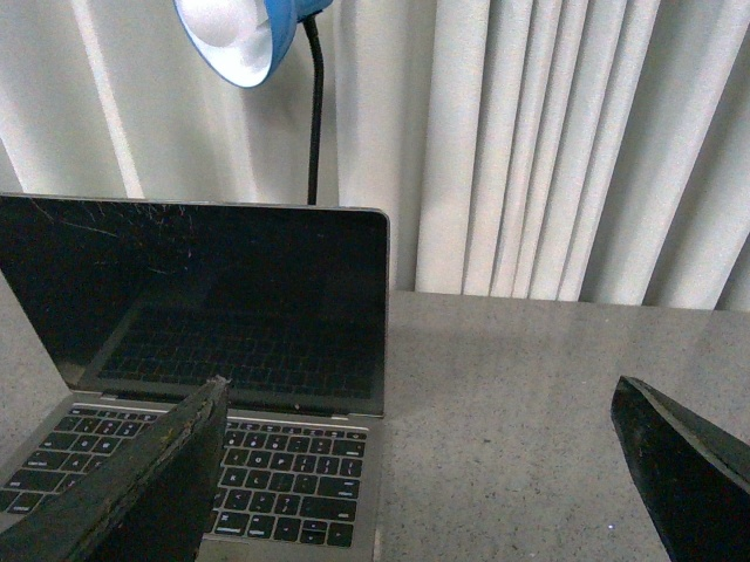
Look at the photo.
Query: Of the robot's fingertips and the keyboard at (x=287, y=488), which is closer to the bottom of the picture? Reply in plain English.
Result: The keyboard at (x=287, y=488) is nearer the bottom of the picture than the robot's fingertips.
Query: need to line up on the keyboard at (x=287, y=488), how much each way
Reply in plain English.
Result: Lining up the fingers on the keyboard at (x=287, y=488) means moving them 3.0 in left and 9.7 in down.
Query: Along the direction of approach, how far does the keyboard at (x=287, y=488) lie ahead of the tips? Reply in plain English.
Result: Along where the gripper points, the separation between its tips and the keyboard at (x=287, y=488) is 6.2 in.
